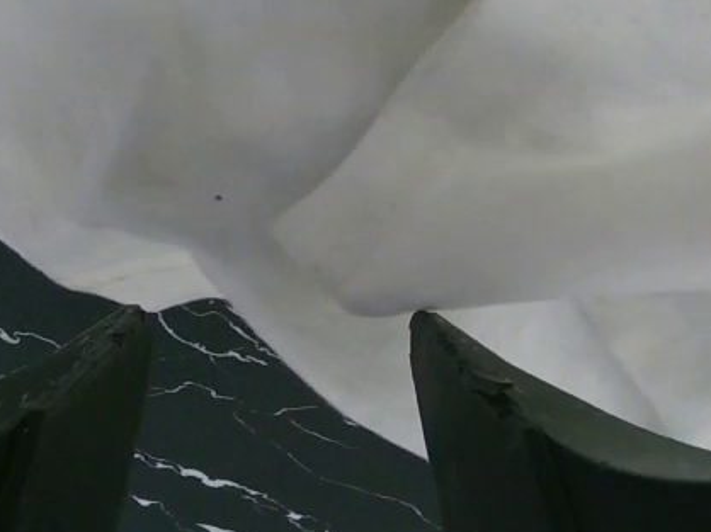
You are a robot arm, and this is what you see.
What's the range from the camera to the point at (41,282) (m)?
~0.218 m

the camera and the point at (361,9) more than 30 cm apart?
No

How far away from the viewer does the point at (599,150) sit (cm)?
~14.9 cm

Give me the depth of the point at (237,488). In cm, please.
~27.2 cm

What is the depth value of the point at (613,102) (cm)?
~14.2 cm

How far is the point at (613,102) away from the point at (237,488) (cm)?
~20.8 cm

